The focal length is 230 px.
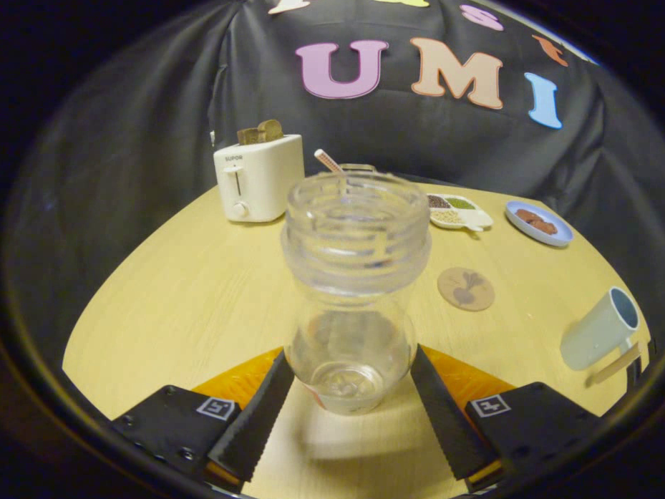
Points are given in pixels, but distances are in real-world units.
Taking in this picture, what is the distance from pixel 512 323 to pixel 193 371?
1.260ft

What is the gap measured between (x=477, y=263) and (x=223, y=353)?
14.85 inches

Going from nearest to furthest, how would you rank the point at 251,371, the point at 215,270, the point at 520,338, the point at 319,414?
the point at 251,371 → the point at 319,414 → the point at 520,338 → the point at 215,270

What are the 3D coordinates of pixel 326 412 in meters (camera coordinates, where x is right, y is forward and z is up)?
(-0.011, 0.158, -0.162)

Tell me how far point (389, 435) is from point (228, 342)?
190 millimetres

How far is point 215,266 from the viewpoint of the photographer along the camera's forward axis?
1.038 ft

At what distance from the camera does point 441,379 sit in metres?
0.092

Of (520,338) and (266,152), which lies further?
(266,152)

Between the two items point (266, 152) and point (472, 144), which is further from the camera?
point (472, 144)

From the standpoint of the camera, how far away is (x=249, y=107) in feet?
2.071

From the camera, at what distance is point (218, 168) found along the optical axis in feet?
1.182

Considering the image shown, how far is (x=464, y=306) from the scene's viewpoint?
0.825ft

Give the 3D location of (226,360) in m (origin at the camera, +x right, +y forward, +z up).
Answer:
(-0.112, 0.198, -0.127)

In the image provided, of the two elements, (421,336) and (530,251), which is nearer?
(421,336)

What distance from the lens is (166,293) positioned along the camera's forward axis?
0.266 metres

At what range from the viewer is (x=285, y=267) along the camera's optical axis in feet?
1.052

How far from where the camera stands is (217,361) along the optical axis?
0.196 m

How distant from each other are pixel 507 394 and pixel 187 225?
1.797ft

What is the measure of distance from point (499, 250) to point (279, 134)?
50.5cm

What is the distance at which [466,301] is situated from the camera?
0.256 meters

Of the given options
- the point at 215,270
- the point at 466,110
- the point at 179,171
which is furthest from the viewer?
the point at 179,171

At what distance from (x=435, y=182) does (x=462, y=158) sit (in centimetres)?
14.1

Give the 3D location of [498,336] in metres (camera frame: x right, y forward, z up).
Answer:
(0.196, 0.211, -0.119)
